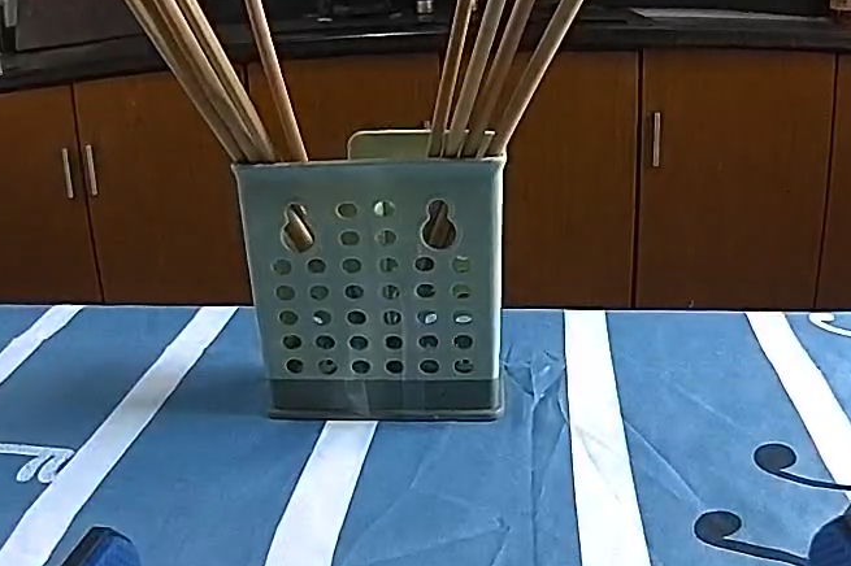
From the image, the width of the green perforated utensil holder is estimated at 5.0 inches.
